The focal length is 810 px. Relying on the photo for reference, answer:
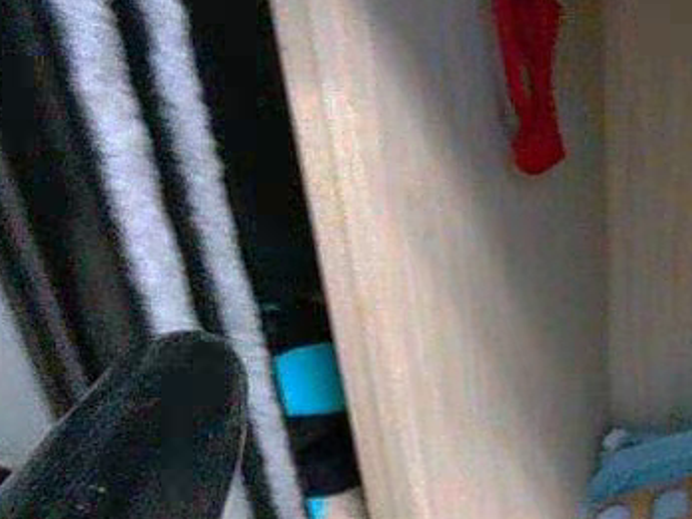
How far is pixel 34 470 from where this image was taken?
0.229ft

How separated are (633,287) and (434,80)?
36.9 centimetres

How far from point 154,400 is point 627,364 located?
64.3 centimetres

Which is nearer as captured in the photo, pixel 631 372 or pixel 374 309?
pixel 374 309

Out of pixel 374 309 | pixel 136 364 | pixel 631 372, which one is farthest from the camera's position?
pixel 631 372

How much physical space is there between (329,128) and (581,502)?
469 mm

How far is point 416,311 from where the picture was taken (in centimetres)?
34.8

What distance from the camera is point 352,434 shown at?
387 millimetres

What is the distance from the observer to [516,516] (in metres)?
0.49

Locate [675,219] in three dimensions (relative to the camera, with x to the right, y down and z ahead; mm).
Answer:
(246, -31, 589)

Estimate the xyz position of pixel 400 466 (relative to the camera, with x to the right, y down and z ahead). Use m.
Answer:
(0.024, 0.093, 0.358)

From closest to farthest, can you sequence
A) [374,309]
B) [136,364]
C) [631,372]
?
[136,364] → [374,309] → [631,372]

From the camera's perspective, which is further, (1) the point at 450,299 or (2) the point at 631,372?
(2) the point at 631,372

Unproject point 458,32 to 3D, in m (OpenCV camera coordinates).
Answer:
(0.047, -0.094, 0.345)

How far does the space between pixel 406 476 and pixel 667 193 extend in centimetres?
33.9

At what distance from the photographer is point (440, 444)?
38.6 centimetres

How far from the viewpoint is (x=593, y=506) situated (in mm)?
644

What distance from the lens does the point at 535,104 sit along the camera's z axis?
0.40 metres

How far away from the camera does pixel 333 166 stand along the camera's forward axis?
29.4cm

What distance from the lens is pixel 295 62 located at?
28.1 centimetres

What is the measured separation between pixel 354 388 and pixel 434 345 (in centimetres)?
4.5

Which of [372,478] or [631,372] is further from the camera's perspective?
[631,372]
